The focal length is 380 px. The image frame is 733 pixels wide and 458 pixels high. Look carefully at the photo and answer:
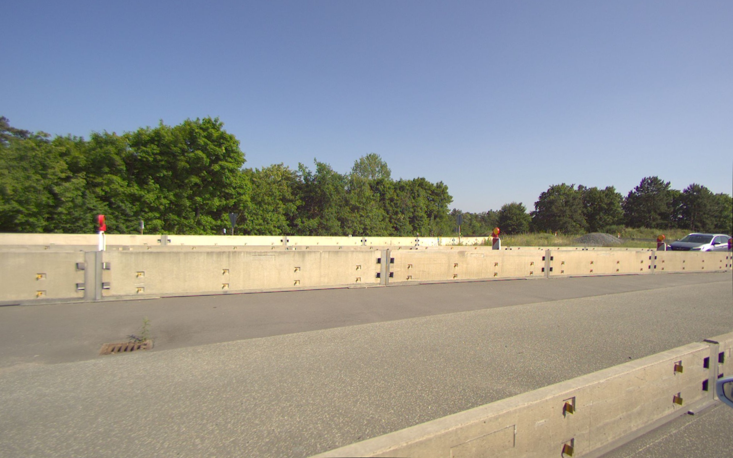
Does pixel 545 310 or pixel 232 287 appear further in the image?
pixel 232 287

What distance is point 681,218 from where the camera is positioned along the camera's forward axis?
7380cm

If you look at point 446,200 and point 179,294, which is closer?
point 179,294

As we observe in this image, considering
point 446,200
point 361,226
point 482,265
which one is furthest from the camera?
point 446,200

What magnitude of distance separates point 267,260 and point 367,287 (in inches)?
91.4

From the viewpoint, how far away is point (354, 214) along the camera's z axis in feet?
128

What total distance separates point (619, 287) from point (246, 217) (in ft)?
85.8

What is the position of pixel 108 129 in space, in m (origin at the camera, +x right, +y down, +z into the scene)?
(-17.70, -6.66, 25.51)

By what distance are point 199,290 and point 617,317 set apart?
774 centimetres

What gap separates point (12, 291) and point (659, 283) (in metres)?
15.3

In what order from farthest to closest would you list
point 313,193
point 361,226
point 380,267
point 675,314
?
point 361,226, point 313,193, point 380,267, point 675,314

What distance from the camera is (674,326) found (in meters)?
5.91

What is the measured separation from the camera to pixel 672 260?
50.7 feet

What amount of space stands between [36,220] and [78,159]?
14.4 ft

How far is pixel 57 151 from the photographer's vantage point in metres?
26.1

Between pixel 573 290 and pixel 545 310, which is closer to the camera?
pixel 545 310

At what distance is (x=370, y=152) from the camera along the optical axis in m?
55.4

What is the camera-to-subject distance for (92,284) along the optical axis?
669cm

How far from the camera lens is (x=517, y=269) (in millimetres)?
11539

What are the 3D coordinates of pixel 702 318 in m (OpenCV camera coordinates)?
(5.89, 1.47, 6.65)

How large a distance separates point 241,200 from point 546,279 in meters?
24.5

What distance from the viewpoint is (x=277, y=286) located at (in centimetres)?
811

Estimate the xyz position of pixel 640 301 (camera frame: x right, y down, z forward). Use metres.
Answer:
(5.90, 1.46, 8.19)
